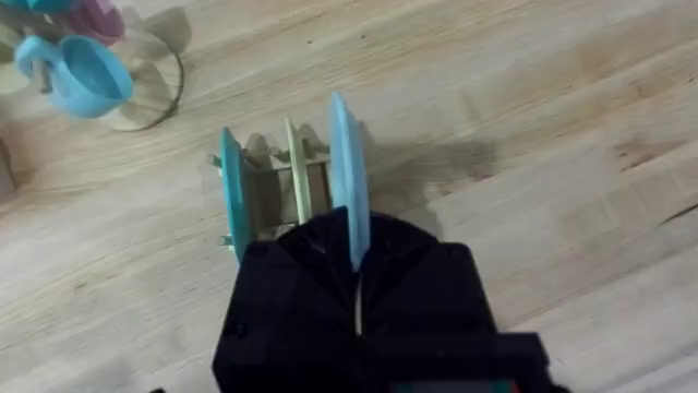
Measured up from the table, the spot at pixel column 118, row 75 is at 8 centimetres.
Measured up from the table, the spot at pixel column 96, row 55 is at 9 centimetres.
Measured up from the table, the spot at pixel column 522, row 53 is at 0 centimetres.
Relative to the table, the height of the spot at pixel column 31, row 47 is 14 centimetres.
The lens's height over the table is 38 centimetres.
